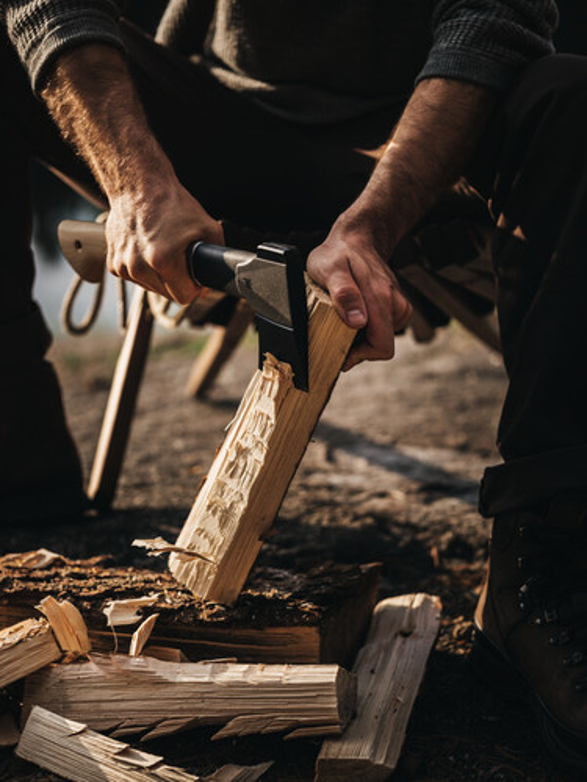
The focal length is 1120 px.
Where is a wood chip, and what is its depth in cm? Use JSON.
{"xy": [168, 548], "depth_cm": 109.5}
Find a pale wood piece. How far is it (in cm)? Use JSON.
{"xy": [193, 696], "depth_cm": 104.3}
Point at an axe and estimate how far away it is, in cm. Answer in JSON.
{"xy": [230, 277], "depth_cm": 106.5}
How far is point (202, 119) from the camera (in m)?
1.450
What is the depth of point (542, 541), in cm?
113.2
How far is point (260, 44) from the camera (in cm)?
144.1
